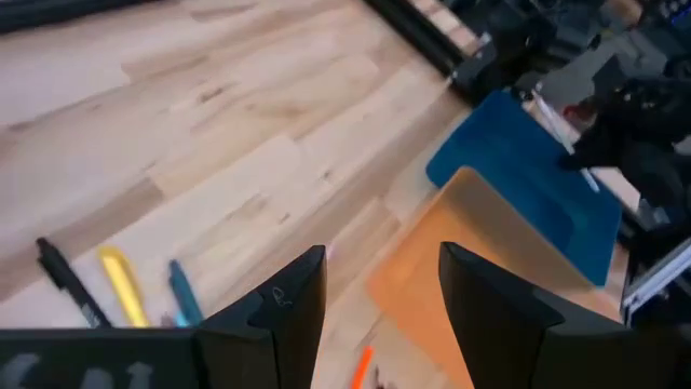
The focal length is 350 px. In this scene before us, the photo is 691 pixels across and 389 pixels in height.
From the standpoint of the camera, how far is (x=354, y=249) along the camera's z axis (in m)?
0.38

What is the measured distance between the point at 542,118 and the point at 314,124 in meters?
0.47

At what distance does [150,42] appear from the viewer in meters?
0.39

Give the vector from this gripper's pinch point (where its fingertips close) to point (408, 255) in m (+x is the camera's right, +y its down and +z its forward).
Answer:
(0.058, 0.047, 0.289)

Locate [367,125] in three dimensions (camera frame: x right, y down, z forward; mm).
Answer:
(25, -96, 470)

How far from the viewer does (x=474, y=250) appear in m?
0.44

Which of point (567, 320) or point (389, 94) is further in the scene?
point (389, 94)

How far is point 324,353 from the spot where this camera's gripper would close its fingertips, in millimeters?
239

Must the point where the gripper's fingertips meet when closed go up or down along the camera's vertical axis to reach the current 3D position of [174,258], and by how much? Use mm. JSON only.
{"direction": "down", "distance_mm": 34}

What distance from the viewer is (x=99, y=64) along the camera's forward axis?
355 millimetres

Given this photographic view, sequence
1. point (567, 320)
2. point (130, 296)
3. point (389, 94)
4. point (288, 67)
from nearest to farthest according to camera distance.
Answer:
point (567, 320), point (130, 296), point (288, 67), point (389, 94)

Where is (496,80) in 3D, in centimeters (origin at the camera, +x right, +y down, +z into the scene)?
(23.5, -18.7, 55.5)

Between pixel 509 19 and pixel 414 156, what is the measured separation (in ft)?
0.81

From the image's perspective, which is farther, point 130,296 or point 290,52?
point 290,52

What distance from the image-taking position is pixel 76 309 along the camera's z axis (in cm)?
25.6

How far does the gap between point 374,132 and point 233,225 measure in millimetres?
228

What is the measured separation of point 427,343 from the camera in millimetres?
357

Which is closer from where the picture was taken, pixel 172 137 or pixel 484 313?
pixel 484 313

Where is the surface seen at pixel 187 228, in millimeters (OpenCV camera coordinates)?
(-147, 28, 316)

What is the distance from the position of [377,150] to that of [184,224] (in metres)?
0.25

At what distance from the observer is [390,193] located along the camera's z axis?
43.0 centimetres

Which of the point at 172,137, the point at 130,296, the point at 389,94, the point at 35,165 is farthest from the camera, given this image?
the point at 389,94

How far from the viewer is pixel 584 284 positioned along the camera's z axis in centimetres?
43.7

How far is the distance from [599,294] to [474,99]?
1.118ft

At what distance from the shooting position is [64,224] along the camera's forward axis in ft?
0.91

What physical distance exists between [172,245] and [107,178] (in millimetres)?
84

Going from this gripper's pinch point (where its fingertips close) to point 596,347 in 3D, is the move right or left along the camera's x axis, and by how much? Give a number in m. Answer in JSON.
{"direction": "right", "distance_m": 0.023}
